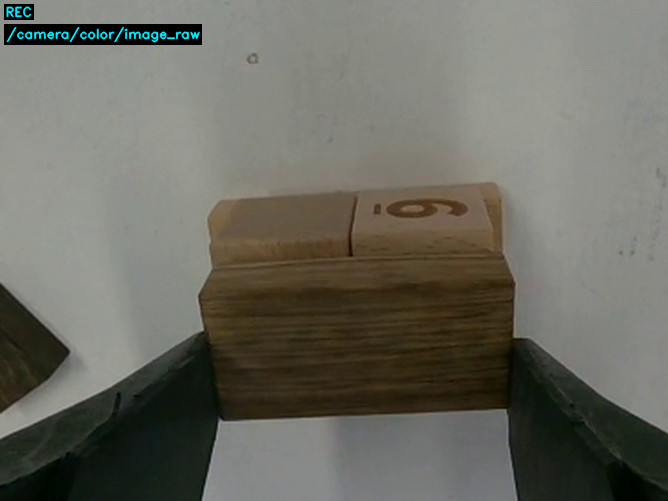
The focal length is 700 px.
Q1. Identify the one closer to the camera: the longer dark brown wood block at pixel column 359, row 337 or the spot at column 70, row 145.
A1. The longer dark brown wood block at pixel column 359, row 337.

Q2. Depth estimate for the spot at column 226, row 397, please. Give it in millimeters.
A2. 141 mm.

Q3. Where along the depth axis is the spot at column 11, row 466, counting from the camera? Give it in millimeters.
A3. 81 mm.

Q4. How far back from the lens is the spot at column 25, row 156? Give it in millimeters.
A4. 192 mm.

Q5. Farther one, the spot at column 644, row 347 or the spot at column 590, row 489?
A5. The spot at column 644, row 347.

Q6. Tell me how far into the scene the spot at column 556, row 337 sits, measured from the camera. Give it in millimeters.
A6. 200 mm.

